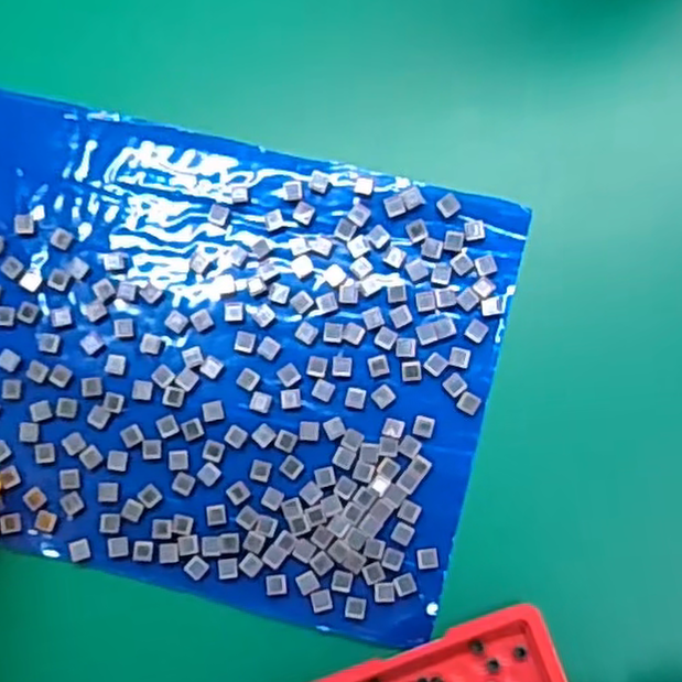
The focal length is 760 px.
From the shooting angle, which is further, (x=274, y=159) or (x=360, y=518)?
(x=274, y=159)

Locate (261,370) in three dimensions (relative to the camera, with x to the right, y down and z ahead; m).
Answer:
(-0.025, 0.012, 0.257)

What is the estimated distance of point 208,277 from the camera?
0.878 ft

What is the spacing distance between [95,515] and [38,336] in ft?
0.208

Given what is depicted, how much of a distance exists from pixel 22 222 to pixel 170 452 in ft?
0.309

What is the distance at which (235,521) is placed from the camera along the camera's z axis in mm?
245

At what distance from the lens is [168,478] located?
0.827 ft

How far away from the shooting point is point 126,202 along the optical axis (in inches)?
10.91

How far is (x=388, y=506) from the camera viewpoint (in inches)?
9.42

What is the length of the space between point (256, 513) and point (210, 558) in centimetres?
2.0

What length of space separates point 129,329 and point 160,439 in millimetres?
39

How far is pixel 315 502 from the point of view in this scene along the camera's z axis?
243 mm

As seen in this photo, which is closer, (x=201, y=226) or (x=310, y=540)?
(x=310, y=540)

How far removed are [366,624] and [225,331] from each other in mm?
107

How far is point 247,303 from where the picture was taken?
264 mm

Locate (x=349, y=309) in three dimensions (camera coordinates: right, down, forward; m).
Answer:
(0.004, -0.008, 0.259)

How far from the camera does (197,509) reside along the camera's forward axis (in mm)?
248

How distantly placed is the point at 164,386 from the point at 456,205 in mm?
113

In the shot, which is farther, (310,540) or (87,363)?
(87,363)

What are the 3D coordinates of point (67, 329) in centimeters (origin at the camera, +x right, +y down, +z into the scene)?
(-9.0, -0.1, 26.9)

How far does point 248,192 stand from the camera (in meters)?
0.273
